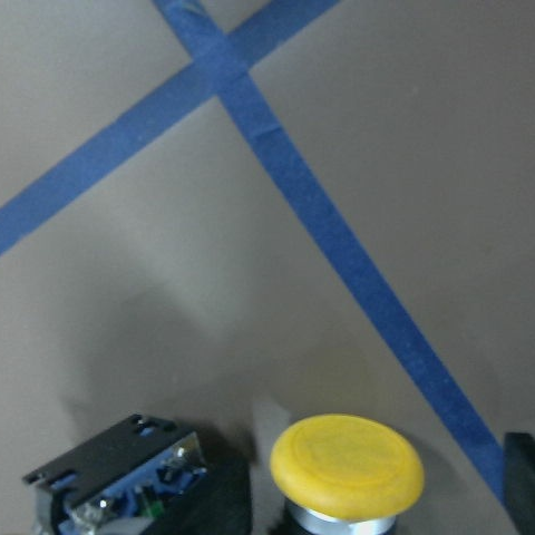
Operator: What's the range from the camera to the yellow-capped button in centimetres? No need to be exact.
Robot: approx. 13 centimeters
